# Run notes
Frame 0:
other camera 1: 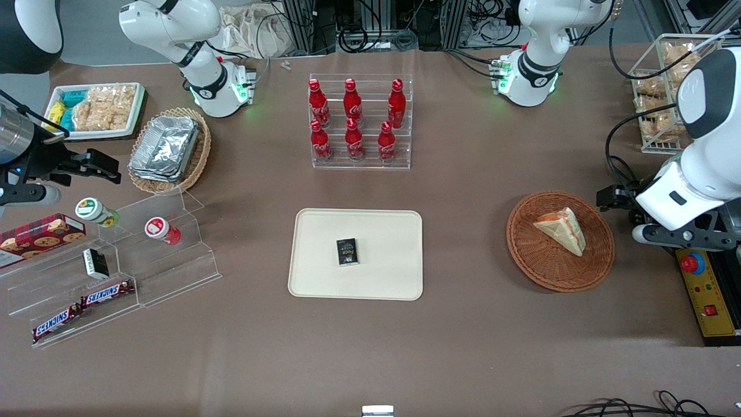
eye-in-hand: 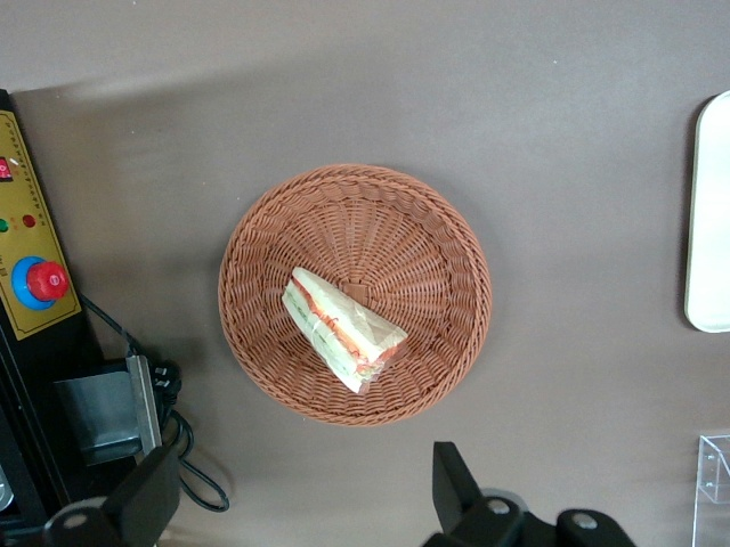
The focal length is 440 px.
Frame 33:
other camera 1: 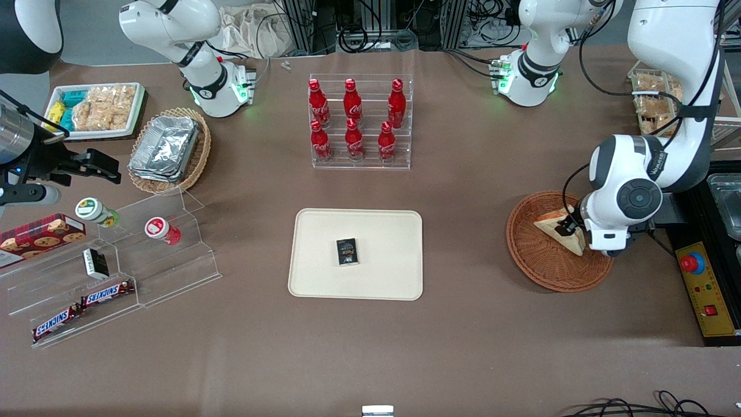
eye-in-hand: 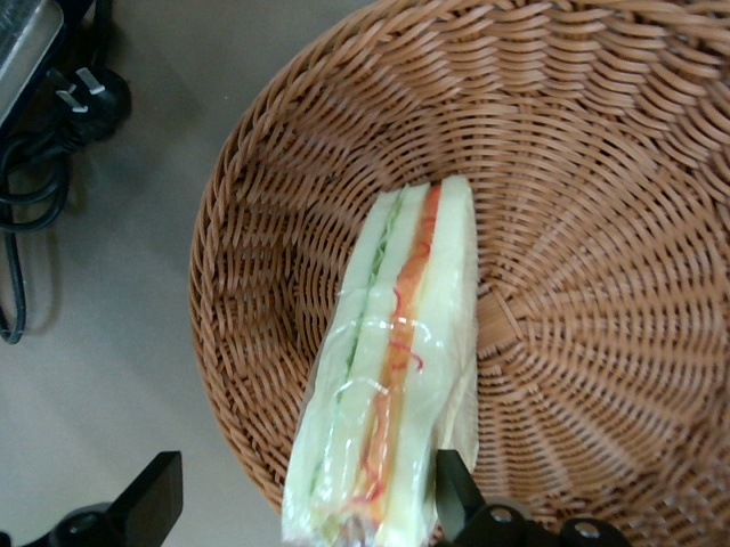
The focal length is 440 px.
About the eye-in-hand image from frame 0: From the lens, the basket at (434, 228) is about 0.477 m away.
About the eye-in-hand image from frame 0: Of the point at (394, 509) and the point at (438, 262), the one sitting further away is the point at (394, 509).
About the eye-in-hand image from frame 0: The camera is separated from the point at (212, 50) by 0.464 m.
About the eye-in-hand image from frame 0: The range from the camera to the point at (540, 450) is 0.562 m.
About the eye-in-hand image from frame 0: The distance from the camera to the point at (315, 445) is 0.575 m.
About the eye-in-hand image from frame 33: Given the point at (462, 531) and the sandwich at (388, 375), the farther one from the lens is the sandwich at (388, 375).
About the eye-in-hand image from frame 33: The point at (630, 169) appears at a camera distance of 0.193 m.
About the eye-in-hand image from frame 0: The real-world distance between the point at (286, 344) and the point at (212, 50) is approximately 0.334 m.
